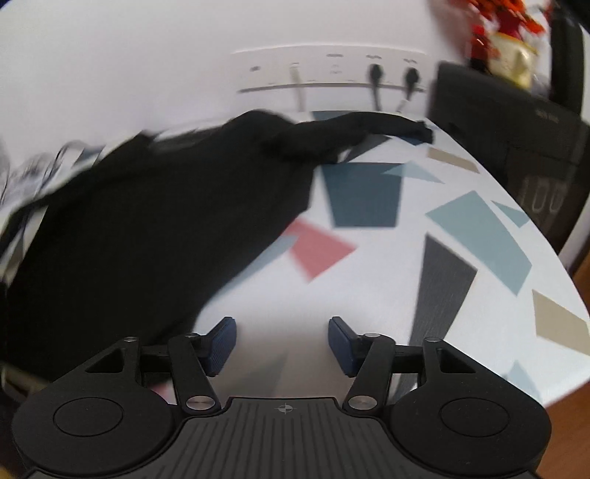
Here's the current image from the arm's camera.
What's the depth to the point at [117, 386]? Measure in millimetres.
57 millimetres
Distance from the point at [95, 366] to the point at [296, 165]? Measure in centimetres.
30.3 centimetres
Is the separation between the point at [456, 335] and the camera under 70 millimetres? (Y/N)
N
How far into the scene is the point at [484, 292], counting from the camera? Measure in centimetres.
18.5 centimetres
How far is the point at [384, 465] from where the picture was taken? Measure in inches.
1.5 inches
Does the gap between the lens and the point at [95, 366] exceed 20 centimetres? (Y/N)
N
